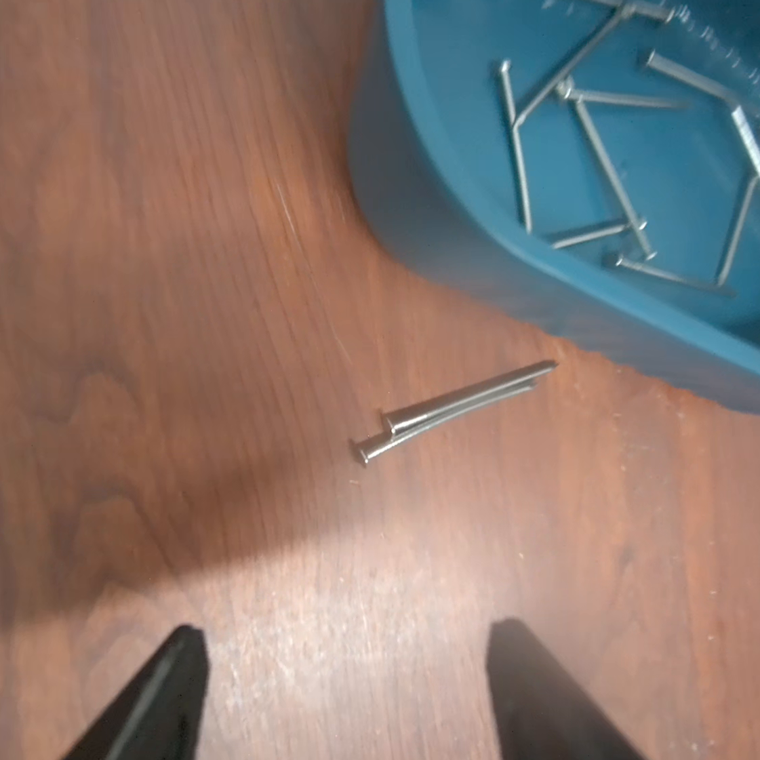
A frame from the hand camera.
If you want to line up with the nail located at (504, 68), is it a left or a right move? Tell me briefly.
Right!

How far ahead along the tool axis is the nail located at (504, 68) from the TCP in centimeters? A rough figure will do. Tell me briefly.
Still 13 centimetres.

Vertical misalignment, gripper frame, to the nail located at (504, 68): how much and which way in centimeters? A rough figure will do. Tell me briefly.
Estimate: 11 centimetres up.

